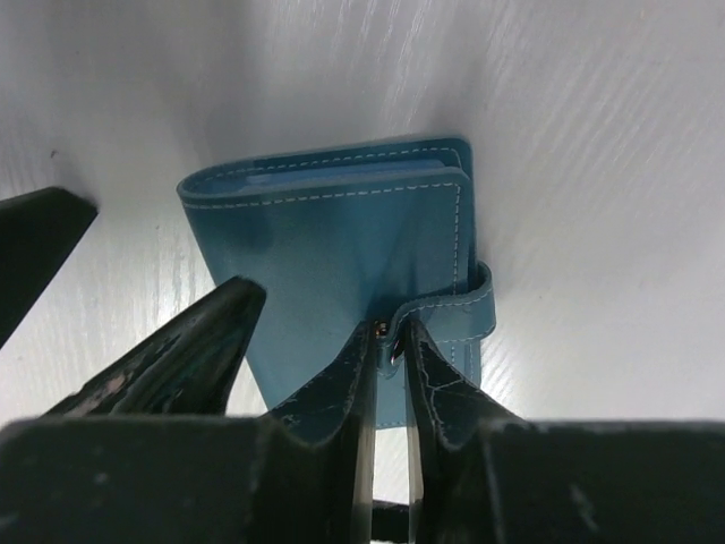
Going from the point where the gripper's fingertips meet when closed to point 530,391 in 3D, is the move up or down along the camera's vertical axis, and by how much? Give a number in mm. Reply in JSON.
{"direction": "down", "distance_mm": 30}

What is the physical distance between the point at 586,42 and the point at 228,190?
97 mm

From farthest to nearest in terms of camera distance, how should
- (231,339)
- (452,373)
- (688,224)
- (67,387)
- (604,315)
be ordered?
(67,387), (604,315), (688,224), (231,339), (452,373)

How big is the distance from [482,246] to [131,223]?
0.107 m

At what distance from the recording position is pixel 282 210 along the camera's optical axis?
12.9 cm

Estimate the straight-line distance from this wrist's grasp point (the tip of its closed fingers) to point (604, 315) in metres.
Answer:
0.076

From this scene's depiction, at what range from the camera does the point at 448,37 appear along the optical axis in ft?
0.373

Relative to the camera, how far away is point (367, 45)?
4.58 inches

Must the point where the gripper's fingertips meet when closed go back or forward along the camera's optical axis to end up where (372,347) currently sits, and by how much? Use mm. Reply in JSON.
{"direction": "back", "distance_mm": 31}

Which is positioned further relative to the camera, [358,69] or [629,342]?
[629,342]

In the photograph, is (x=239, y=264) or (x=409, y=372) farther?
(x=239, y=264)

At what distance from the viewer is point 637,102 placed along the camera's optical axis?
0.119 metres

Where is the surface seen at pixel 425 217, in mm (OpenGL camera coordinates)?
(17, 15, -129)

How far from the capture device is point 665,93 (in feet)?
0.385

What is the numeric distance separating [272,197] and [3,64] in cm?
7.2

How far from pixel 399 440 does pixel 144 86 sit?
0.166m

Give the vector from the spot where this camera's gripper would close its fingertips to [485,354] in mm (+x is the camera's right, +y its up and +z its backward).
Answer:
(37, -13, -29)

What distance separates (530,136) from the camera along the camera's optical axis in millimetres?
127

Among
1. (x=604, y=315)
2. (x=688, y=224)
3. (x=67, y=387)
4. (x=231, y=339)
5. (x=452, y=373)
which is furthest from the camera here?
(x=67, y=387)

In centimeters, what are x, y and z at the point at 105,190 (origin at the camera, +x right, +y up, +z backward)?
(-7.3, 2.3, -14.5)

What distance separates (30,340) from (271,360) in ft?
0.313

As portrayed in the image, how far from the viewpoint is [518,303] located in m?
0.162

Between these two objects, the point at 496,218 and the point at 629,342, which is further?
the point at 629,342

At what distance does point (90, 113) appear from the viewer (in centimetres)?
13.2

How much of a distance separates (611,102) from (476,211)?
1.76 inches

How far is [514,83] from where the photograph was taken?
0.119 metres

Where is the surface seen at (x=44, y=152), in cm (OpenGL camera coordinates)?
(-8.7, 3.3, -13.9)
